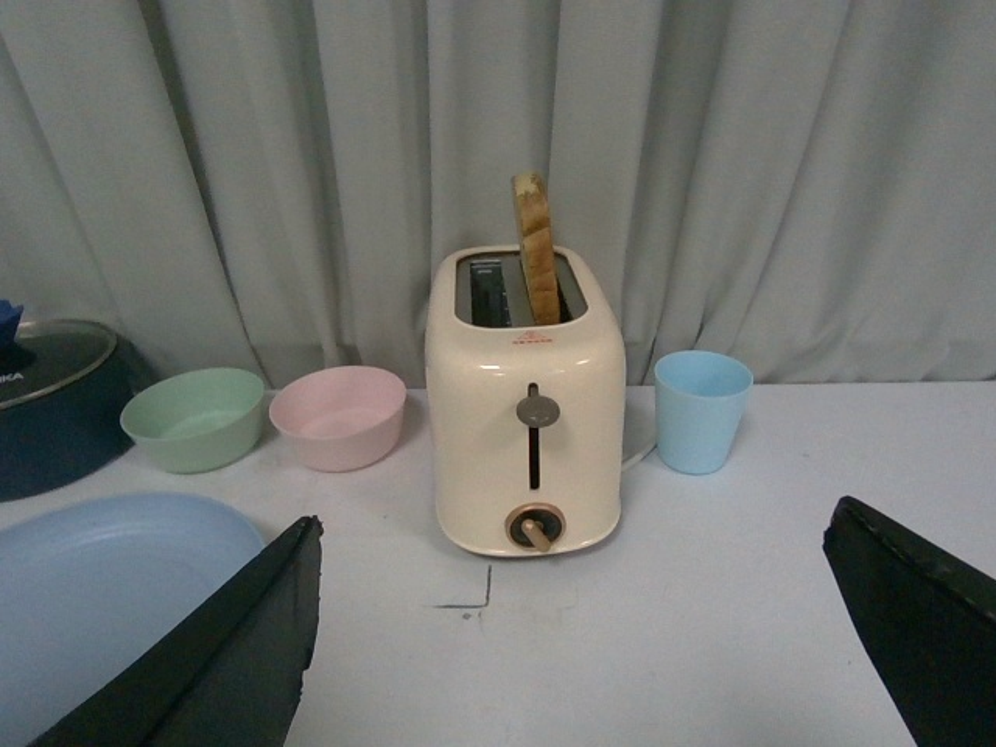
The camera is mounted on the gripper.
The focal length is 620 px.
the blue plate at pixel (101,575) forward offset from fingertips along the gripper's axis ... 218 millimeters
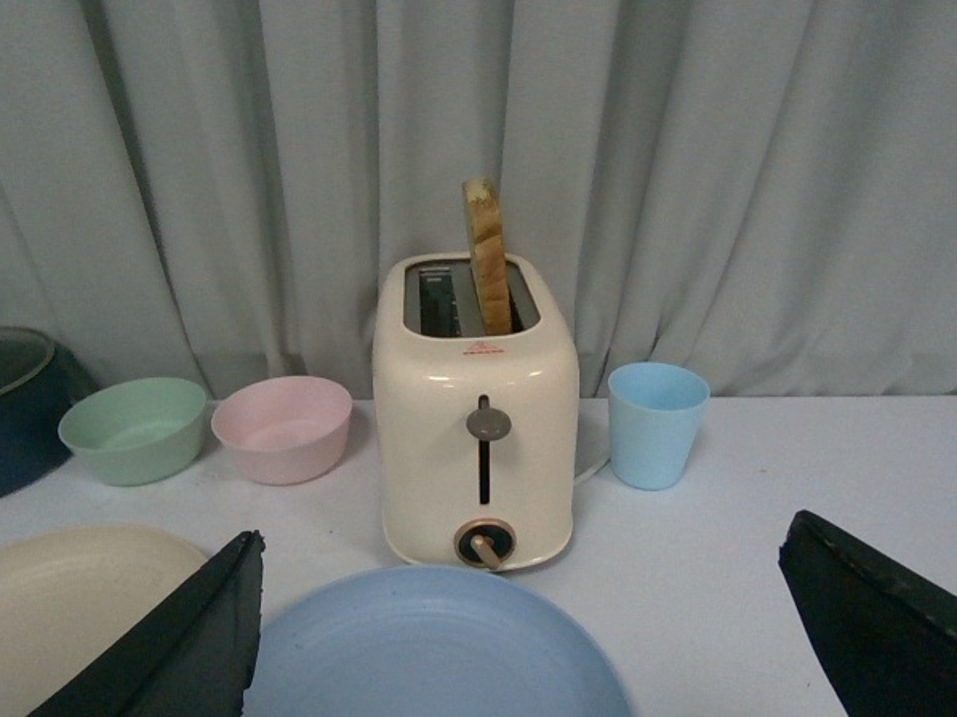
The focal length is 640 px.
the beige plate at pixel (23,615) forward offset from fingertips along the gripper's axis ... 200 millimeters
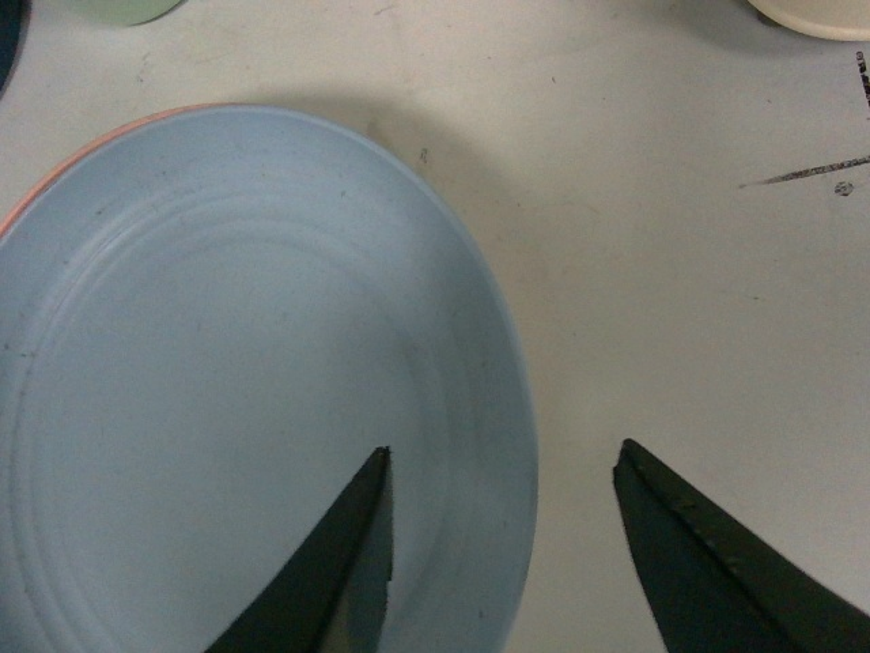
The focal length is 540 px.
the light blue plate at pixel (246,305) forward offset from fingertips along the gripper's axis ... 101 millimeters
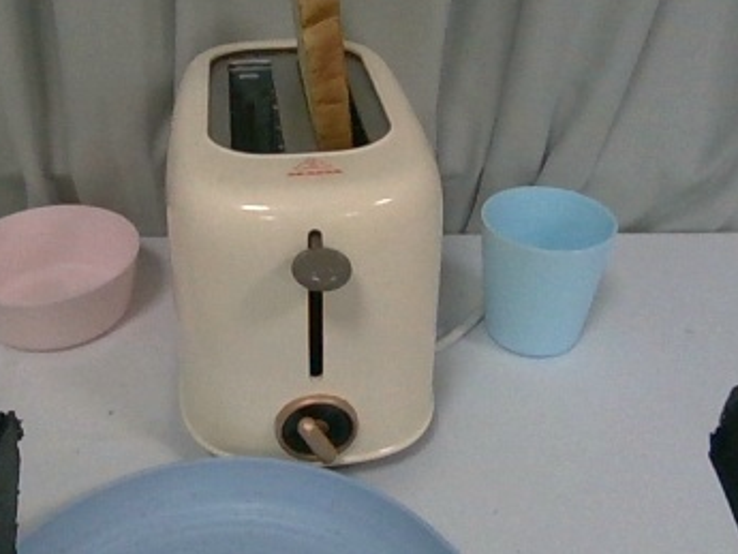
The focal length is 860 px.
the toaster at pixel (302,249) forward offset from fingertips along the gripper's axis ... 231 millimeters
